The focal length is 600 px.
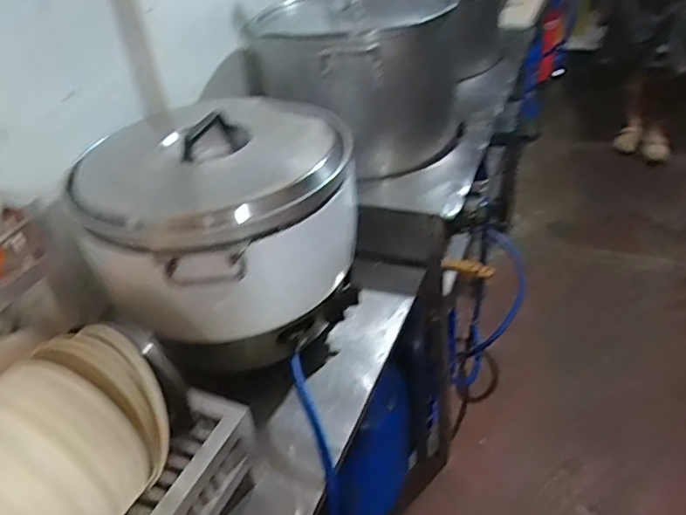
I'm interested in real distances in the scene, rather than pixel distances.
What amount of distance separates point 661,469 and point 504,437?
0.407m

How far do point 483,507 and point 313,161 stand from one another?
1072 millimetres

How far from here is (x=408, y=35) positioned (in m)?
1.404

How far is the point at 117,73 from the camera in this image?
1254 millimetres

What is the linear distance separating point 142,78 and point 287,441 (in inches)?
32.67

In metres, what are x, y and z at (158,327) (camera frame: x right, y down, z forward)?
(-0.320, 0.122, 1.043)

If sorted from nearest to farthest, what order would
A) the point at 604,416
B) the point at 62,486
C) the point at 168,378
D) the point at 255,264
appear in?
the point at 62,486
the point at 168,378
the point at 255,264
the point at 604,416

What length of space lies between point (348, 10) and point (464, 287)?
1031 mm

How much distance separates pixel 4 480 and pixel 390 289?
0.942 metres

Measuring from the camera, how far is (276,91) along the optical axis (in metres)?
1.574

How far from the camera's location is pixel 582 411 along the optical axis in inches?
67.17

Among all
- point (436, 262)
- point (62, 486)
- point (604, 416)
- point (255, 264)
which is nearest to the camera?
point (62, 486)

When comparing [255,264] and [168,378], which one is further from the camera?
[255,264]

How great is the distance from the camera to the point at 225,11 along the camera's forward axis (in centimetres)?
165.5

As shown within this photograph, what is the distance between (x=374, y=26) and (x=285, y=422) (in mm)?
1019

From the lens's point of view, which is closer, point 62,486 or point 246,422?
point 62,486

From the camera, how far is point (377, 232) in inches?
51.83

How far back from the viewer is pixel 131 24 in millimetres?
1263

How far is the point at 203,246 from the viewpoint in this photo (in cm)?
86.3

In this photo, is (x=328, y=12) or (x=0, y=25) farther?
(x=328, y=12)

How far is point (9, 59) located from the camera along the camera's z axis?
1.083 meters

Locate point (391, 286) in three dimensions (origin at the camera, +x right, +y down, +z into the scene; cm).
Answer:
(11.4, 6.9, 141.9)

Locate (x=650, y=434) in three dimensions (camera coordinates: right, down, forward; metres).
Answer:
(0.840, 0.483, 1.643)
